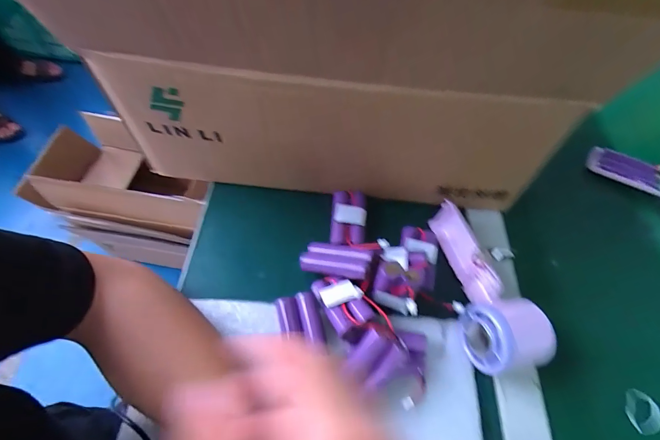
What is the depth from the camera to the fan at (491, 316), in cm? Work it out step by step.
Edges: (429, 220), (547, 363)
Physical span parallel to the image plane ≈ 18.0 cm
Apparent span = √((547 - 429)² + (363 - 220)²) = 185 px
Focal length ≈ 340 px
Depth = focal length × physical span / apparent span = 340 × 18.0 / 185 = 33.1 cm
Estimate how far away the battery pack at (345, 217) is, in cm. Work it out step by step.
Edges: (350, 191), (347, 244)
Physical span parallel to the image plane ≈ 5.8 cm
Apparent span = √((350 - 347)² + (244 - 191)²) = 53 px
Depth = focal length × physical span / apparent span = 340 × 5.8 / 53 = 37.2 cm
